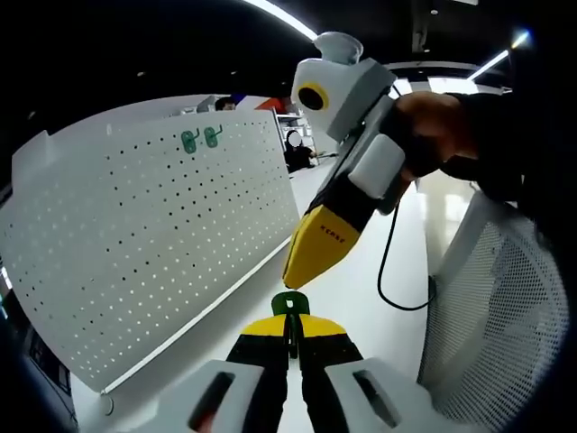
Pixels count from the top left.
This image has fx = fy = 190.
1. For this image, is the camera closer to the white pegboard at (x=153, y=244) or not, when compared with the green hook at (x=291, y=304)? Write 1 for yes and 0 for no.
0
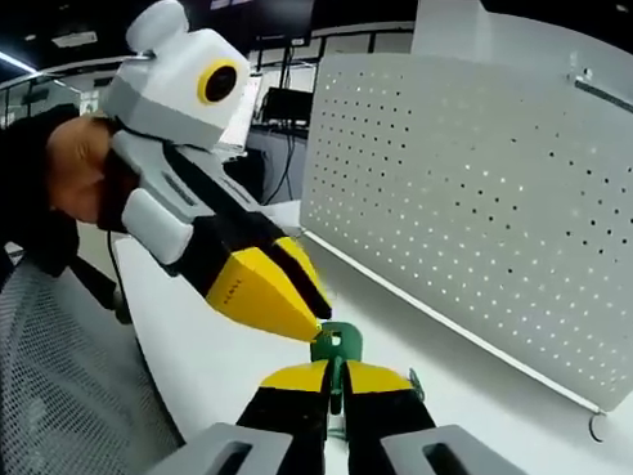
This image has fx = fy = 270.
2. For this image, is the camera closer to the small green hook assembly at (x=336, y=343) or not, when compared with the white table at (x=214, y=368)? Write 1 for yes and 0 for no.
1
